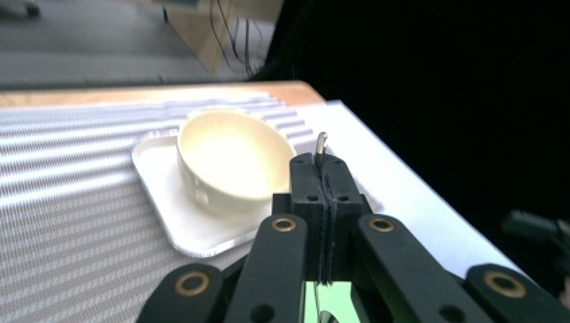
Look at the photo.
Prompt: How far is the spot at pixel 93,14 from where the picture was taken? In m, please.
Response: 1.59 metres

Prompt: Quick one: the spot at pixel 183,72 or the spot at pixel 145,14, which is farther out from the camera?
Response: the spot at pixel 145,14

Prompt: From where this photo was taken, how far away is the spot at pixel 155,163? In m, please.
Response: 0.31 metres

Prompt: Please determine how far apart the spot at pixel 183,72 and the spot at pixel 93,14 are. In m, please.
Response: 0.62 metres

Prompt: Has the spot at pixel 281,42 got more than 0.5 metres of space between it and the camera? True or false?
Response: true

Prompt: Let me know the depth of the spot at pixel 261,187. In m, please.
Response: 0.34 metres

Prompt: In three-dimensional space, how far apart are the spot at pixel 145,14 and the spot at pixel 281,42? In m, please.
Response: 1.04 metres

